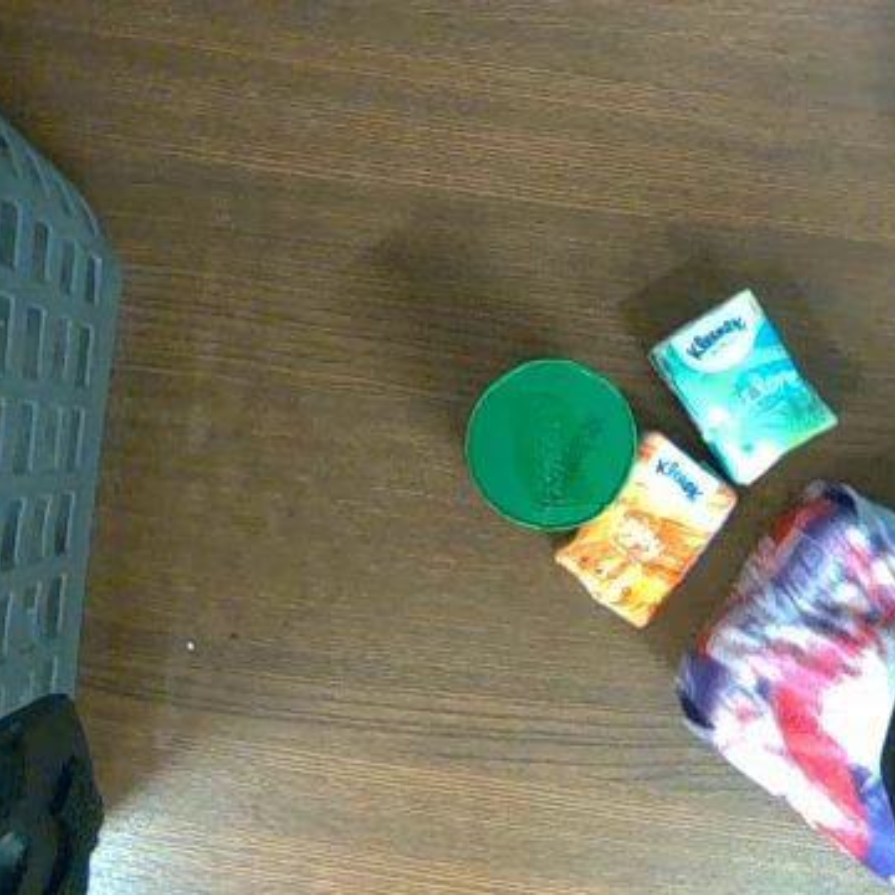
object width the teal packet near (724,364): 5.0 cm
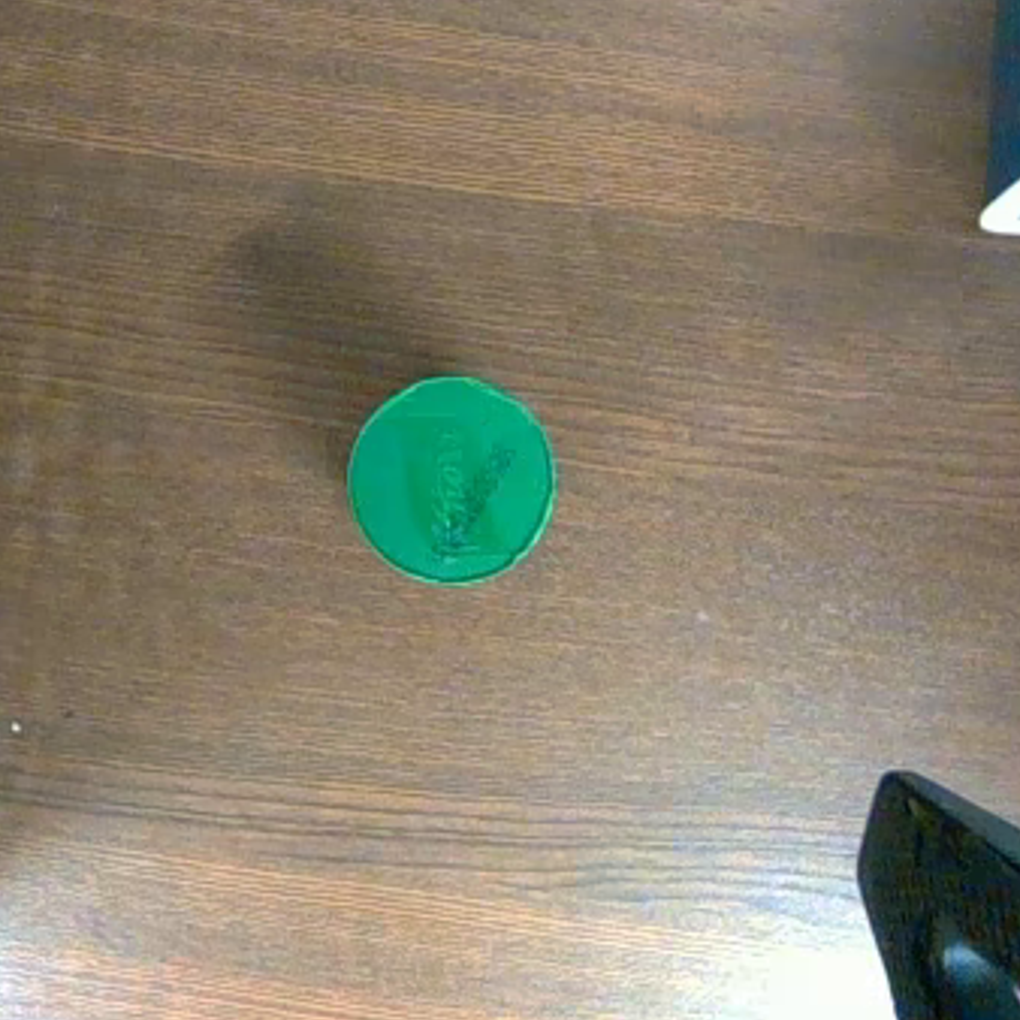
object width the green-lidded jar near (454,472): 6.5 cm
